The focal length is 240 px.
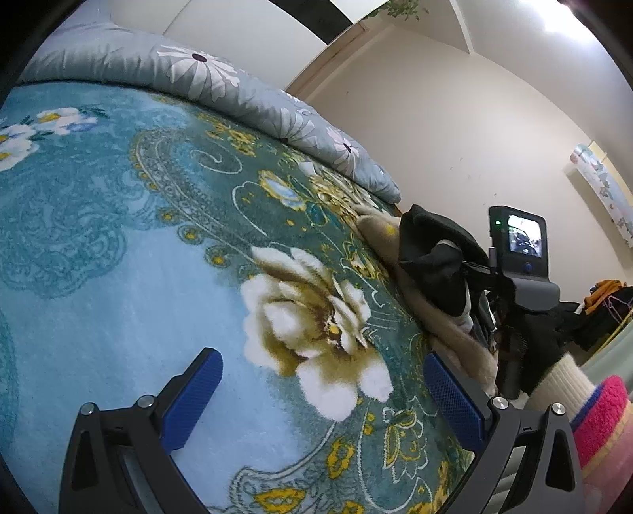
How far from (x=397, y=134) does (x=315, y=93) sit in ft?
4.854

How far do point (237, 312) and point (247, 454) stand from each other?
0.280 ft

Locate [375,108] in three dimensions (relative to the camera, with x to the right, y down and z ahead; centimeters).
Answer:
(61.9, -191.4, 221.0)

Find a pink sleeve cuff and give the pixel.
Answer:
[601,414]

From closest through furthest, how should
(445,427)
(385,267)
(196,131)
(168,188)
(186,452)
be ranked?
1. (186,452)
2. (168,188)
3. (445,427)
4. (196,131)
5. (385,267)

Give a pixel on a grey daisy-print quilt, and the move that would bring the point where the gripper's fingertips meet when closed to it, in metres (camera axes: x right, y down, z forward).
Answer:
(245, 94), offset (-0.142, -0.380, 0.216)

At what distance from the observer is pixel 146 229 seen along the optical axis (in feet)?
0.429

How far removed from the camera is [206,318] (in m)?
0.127

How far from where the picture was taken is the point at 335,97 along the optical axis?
97.74 inches

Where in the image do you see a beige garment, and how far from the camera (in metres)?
[454,336], 0.291 metres

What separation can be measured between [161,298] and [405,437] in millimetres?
212

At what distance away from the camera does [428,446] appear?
179 mm

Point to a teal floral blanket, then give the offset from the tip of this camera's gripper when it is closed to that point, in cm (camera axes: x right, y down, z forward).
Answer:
(118, 276), offset (-11.3, -3.5, -3.0)

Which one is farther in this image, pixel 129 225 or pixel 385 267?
pixel 385 267

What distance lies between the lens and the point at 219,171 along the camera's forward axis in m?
0.237

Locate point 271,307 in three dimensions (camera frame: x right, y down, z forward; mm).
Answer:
(-35, 22, 167)

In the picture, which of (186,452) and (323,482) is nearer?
(186,452)

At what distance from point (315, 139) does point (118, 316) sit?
1.809ft

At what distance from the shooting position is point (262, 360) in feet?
0.440

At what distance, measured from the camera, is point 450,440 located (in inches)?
8.14

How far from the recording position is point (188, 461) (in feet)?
0.231
